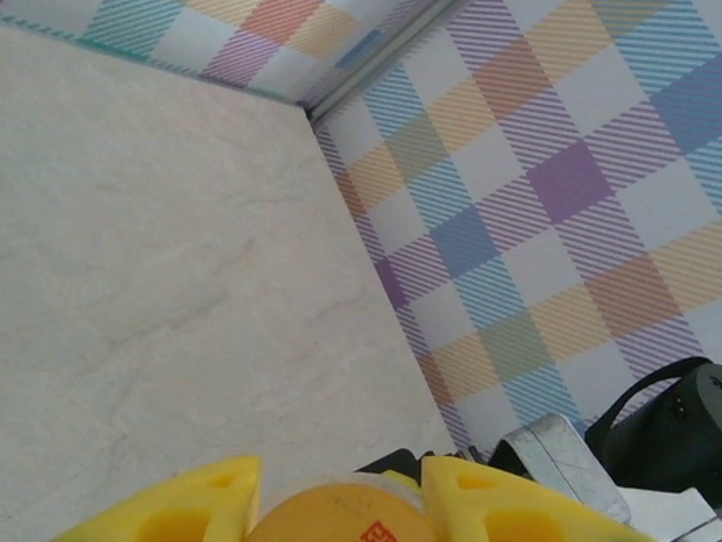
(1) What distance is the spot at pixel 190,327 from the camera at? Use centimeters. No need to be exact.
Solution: 52 centimeters
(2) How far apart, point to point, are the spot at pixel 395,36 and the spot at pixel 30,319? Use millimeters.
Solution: 680 millimeters
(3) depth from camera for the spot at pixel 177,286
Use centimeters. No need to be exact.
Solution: 54 centimeters
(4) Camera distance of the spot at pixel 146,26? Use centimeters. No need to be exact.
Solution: 63 centimeters
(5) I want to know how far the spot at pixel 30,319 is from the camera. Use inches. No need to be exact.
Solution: 16 inches
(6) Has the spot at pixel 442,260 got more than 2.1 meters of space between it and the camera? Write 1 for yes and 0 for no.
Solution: 0
